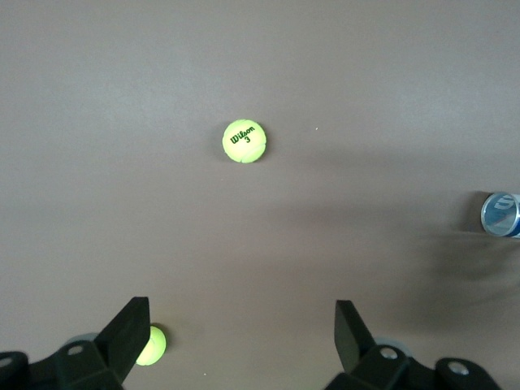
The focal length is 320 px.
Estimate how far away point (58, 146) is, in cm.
54.0
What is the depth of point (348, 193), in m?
0.558
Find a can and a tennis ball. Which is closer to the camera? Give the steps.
Can: at (500, 207), depth ≈ 53.1 cm
Tennis ball: at (244, 140), depth ≈ 47.7 cm
Comparison: 47.7 < 53.1
Answer: tennis ball
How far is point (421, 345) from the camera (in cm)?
62.3
